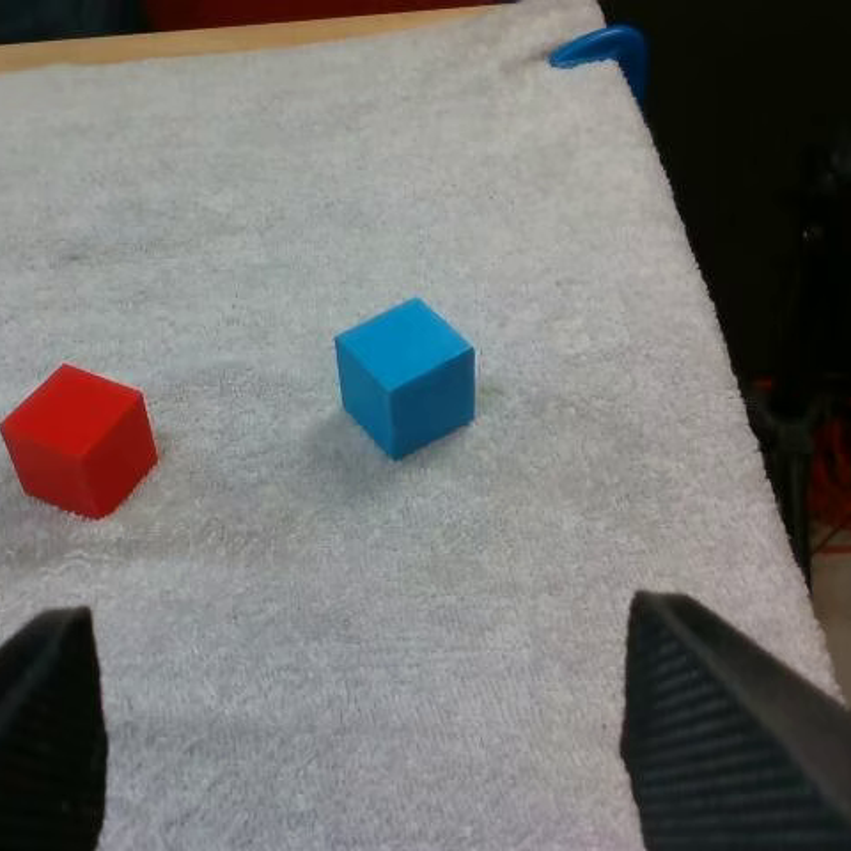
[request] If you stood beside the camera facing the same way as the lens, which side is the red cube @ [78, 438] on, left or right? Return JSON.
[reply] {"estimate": "left"}
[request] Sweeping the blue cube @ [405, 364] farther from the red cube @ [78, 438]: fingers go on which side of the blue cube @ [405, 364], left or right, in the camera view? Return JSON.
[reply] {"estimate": "left"}
